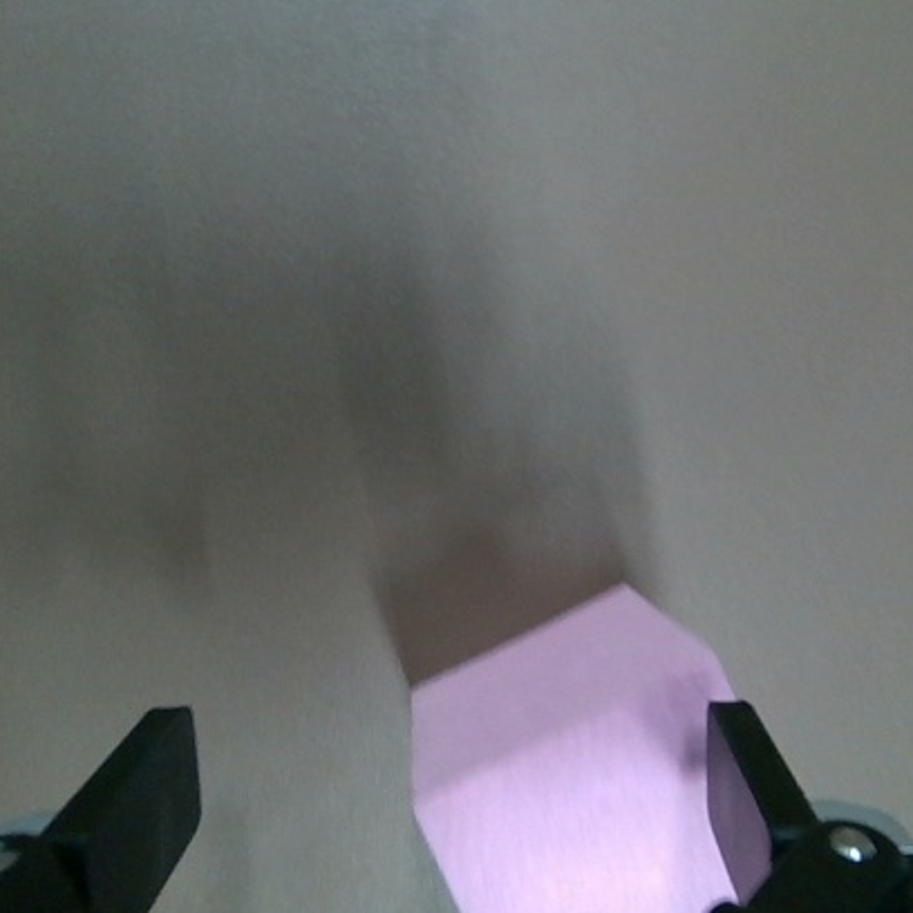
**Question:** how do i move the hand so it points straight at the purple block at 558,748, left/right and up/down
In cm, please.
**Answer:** Right 1.9 cm, then down 0.0 cm

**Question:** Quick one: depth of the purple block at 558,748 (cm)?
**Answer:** 15.2 cm

